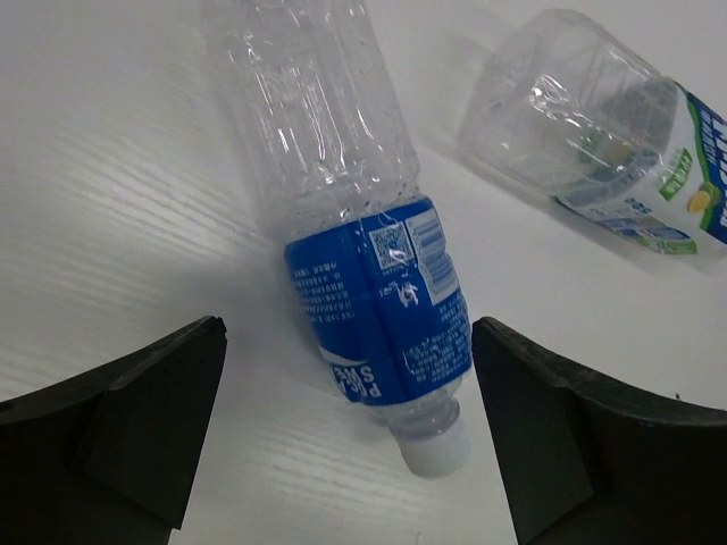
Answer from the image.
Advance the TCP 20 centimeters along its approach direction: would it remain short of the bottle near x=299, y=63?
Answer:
No.
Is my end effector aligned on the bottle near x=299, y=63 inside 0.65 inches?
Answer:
No.
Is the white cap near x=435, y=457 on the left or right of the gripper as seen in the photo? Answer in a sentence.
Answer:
To line up with the white cap near x=435, y=457, the gripper must shift right.
